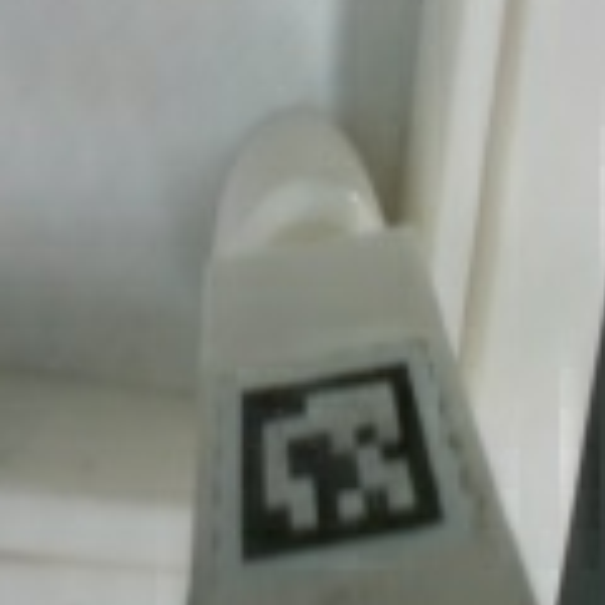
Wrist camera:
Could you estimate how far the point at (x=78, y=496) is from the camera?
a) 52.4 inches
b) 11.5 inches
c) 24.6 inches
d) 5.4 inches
d
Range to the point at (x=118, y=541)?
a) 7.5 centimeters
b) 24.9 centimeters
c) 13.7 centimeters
c
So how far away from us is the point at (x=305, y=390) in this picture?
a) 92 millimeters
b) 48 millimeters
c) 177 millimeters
a
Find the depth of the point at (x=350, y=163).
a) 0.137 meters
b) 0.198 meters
a
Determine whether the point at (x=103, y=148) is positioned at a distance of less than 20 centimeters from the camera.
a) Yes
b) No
a
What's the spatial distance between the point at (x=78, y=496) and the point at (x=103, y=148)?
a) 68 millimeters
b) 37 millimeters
b
